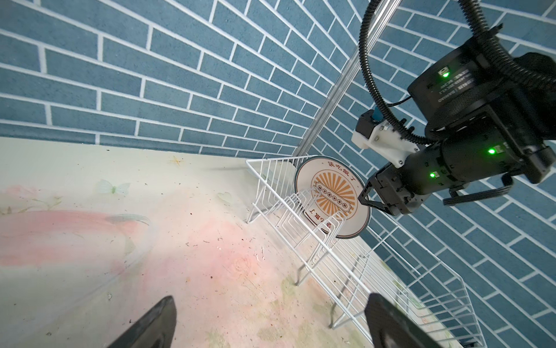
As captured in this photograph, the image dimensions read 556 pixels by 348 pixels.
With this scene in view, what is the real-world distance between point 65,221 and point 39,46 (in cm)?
23.6

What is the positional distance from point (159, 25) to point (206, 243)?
1.161ft

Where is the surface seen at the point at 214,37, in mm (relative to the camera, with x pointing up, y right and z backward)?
(283, -111, -386)

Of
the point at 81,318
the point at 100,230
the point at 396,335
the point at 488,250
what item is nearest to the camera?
the point at 396,335

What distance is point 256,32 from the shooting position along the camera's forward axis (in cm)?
42.6

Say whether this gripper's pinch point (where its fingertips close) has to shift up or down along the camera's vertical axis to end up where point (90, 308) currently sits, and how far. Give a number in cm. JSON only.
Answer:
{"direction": "down", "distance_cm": 6.4}

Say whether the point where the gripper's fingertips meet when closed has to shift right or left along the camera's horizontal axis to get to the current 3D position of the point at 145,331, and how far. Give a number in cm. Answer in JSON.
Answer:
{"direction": "left", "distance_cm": 4.5}

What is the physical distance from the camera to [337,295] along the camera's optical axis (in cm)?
38.6

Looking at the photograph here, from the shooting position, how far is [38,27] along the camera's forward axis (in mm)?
265

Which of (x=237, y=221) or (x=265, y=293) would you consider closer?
(x=265, y=293)

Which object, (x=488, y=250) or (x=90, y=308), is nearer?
(x=90, y=308)

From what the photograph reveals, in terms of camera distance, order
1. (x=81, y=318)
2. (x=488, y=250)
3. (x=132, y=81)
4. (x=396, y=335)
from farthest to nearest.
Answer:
1. (x=488, y=250)
2. (x=132, y=81)
3. (x=81, y=318)
4. (x=396, y=335)

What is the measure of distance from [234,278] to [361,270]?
0.336m

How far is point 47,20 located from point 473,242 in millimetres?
903

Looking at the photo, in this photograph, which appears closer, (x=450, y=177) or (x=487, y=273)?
(x=450, y=177)

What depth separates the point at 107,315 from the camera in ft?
0.674

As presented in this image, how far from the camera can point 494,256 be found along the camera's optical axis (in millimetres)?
467

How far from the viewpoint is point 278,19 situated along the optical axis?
17.09 inches

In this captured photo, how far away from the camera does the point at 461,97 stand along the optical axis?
180 millimetres

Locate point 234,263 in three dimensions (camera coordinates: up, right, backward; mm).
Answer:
(-115, -61, -328)

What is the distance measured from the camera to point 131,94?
0.370 metres

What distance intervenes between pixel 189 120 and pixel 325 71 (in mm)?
448

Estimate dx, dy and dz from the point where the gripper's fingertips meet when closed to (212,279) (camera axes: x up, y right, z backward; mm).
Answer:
(-73, -85, -197)

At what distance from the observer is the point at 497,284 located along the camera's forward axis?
1.537ft

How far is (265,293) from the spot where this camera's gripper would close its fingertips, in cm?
24.6

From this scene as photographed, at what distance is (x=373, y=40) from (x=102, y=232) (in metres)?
0.818

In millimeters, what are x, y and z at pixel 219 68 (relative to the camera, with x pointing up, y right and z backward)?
(251, -113, -428)
